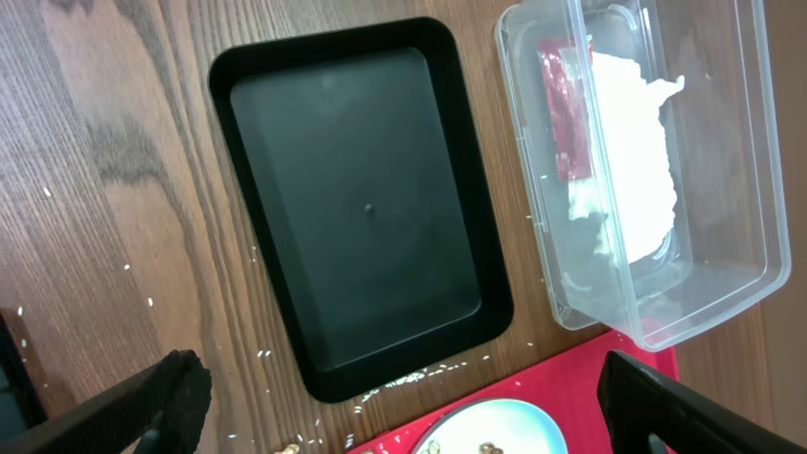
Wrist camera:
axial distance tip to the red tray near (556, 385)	24.0 centimeters
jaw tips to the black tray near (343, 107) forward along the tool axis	27.7 centimeters
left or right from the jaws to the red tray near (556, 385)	Right
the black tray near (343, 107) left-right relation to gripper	Left
